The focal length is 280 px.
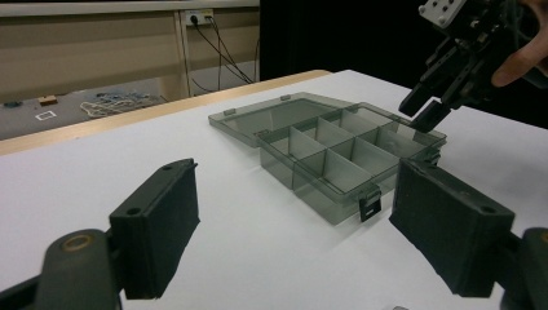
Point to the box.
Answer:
(330, 146)

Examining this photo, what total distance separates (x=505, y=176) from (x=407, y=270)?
22.6 cm

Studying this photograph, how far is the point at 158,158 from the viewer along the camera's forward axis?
355 mm

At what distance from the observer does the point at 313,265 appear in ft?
0.76

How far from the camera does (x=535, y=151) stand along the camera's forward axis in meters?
0.40

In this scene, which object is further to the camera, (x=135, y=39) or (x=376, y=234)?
(x=135, y=39)

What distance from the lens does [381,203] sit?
11.73 inches

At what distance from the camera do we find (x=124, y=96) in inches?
86.06

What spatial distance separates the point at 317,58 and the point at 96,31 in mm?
1126

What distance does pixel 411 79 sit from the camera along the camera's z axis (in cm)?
102.2

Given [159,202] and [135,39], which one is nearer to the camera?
[159,202]

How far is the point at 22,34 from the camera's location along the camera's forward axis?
1.26 m

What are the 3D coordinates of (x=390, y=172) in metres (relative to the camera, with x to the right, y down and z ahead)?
(0.117, 0.017, 0.280)

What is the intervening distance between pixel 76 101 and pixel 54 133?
2.05 m

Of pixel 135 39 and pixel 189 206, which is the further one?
pixel 135 39

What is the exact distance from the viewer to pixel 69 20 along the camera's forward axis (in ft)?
4.37

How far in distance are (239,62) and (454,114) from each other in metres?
1.65

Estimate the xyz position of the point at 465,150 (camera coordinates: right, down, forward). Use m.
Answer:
(0.274, -0.007, 0.397)
